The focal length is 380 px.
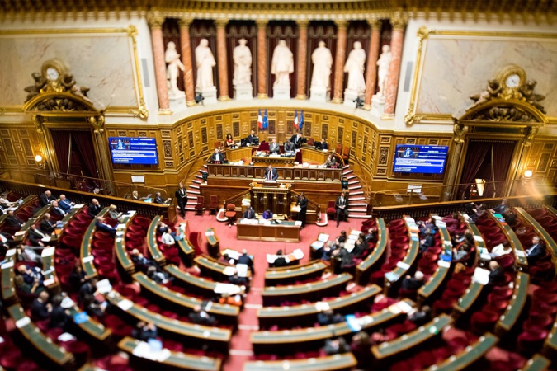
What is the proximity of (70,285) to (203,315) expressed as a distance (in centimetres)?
406

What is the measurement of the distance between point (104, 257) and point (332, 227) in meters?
8.45

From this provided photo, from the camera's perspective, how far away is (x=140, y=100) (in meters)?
16.1

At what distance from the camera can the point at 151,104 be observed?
16.3 m

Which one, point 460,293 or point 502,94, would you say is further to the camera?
point 502,94

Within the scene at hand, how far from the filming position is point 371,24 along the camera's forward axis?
1712 cm

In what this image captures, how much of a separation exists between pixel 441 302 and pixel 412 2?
10.8 metres

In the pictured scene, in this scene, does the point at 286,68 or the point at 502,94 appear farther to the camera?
the point at 286,68

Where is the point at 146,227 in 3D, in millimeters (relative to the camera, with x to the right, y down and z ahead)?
(-4889, 1543, 14211)

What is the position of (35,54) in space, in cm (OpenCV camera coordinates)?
(-989, -533, 1564)

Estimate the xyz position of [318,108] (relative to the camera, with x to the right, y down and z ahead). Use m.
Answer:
(2.08, -3.97, 19.73)

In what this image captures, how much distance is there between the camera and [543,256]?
11.2m

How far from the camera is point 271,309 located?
9.54m

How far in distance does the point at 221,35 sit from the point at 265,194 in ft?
28.9

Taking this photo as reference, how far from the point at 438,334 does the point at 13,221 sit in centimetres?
1356

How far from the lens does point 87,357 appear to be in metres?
8.31

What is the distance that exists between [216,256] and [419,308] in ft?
22.1

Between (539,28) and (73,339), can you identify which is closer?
(73,339)

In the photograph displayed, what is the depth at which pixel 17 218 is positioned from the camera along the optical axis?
1380cm

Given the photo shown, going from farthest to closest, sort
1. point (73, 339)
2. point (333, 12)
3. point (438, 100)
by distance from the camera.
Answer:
point (333, 12), point (438, 100), point (73, 339)

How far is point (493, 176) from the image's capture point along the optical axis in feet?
53.4

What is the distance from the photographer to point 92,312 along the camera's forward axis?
369 inches

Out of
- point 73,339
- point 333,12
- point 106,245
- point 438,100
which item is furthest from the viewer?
point 333,12
